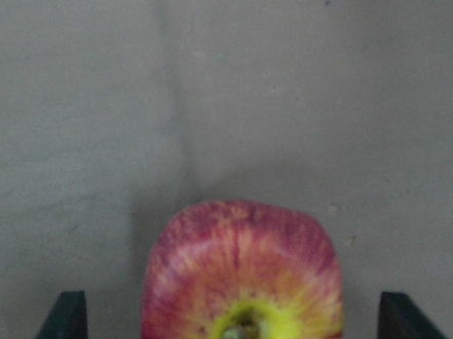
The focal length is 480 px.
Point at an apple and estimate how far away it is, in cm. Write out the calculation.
Location: (243, 306)
Endpoints: (143, 298), (341, 298)
Size in the image = 341 − 143 = 198 px
Actual size ≈ 5.2 cm
Distance = focal length × actual size ÷ size in the image = 480 × 5.2 ÷ 198 = 12.6 cm
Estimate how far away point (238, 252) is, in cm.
12.3
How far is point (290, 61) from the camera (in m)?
0.177
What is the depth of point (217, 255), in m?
0.124
